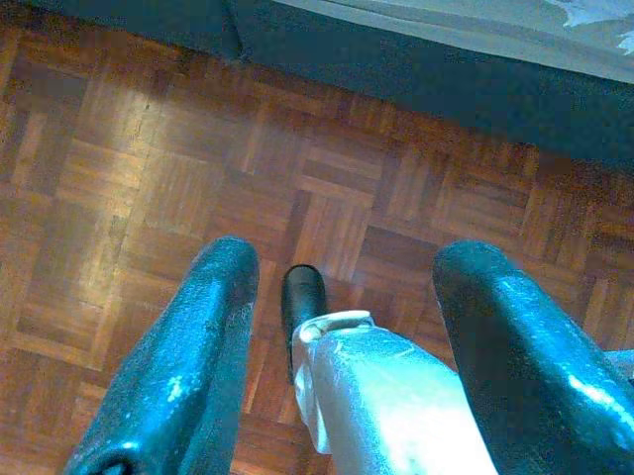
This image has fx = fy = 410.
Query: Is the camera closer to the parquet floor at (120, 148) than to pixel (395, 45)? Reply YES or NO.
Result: NO.
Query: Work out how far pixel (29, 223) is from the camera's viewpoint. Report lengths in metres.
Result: 0.65 metres.
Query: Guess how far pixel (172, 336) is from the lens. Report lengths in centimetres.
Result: 6 centimetres.
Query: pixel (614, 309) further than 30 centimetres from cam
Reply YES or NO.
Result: YES.
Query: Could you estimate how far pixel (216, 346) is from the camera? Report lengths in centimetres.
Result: 6 centimetres.
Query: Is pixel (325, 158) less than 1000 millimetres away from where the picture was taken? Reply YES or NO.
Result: YES.
